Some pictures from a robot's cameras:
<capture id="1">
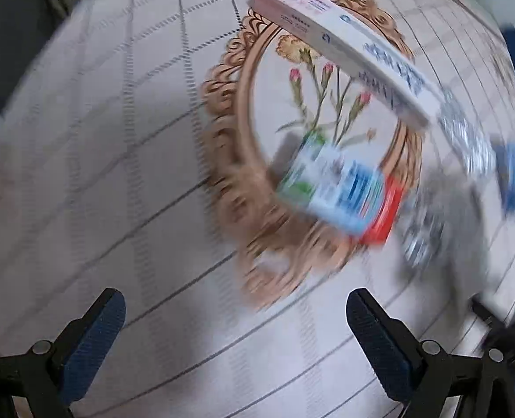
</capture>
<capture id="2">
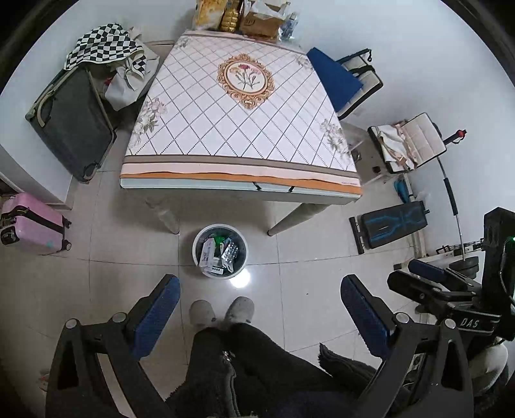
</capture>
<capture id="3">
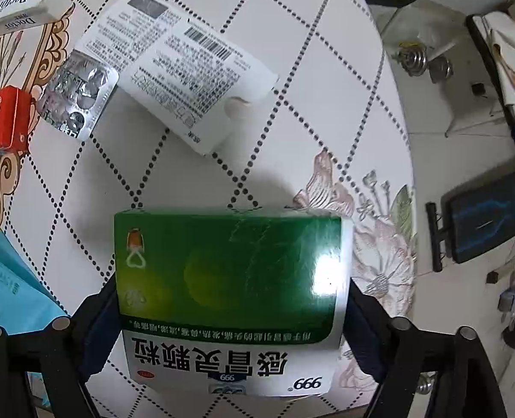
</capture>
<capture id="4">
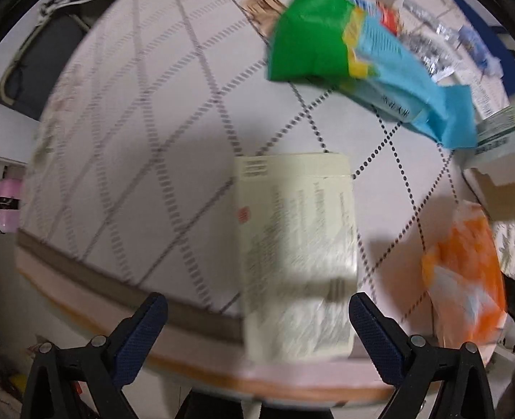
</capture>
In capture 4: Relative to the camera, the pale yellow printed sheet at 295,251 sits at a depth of 11.7 centimeters.
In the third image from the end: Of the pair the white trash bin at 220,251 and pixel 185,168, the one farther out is the white trash bin at 220,251.
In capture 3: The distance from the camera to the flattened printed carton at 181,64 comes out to 14.2 centimeters.
